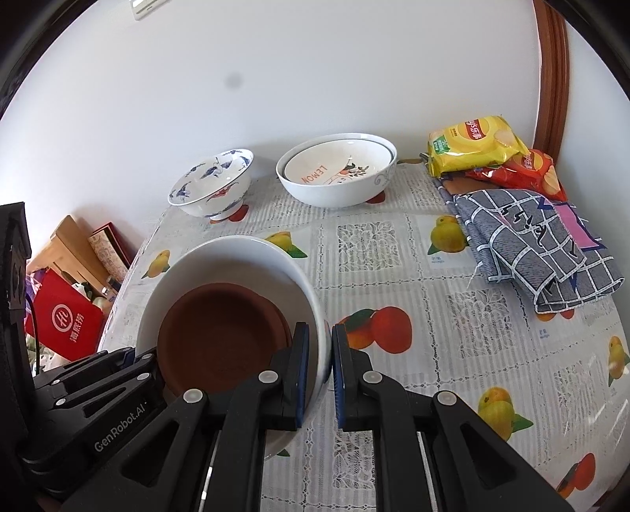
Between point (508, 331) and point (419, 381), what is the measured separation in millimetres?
118

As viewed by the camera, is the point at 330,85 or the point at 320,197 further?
the point at 330,85

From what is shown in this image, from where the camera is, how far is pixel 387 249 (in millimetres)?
305

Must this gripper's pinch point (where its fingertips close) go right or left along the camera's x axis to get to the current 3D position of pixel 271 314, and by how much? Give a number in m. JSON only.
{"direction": "left", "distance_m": 0.026}

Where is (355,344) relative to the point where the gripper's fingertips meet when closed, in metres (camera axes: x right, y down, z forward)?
(0.035, 0.041, 0.108)

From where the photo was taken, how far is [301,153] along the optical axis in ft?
1.348

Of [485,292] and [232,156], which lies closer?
[485,292]

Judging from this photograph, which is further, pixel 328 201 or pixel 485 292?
pixel 328 201

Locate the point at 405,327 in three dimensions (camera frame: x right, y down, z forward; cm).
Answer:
(8.8, 6.1, 23.5)

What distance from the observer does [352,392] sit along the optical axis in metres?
0.072

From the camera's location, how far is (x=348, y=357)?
8.9 cm

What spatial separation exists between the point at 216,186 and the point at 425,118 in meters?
0.458

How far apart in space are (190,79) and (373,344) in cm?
56.5

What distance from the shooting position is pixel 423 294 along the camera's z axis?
0.254 metres

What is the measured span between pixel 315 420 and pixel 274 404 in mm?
161

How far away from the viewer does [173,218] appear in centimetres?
47.9

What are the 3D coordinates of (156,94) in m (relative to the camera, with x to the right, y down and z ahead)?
(-0.358, -0.380, 0.334)

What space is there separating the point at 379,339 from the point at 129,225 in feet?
2.609

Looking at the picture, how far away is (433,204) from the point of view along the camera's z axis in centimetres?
34.3

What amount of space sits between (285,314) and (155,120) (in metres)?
0.568

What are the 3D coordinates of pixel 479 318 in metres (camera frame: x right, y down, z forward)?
(0.175, 0.055, 0.221)

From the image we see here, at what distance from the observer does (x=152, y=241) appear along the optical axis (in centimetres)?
44.4

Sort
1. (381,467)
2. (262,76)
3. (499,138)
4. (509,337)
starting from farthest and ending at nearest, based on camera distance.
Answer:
(262,76) > (499,138) > (509,337) > (381,467)

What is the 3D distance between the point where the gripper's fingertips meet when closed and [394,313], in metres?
0.143

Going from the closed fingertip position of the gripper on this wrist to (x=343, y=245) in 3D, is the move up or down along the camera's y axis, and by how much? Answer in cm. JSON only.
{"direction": "up", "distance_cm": 6.8}

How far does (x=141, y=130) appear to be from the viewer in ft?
1.286

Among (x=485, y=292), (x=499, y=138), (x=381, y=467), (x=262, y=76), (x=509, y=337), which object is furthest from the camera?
(x=262, y=76)
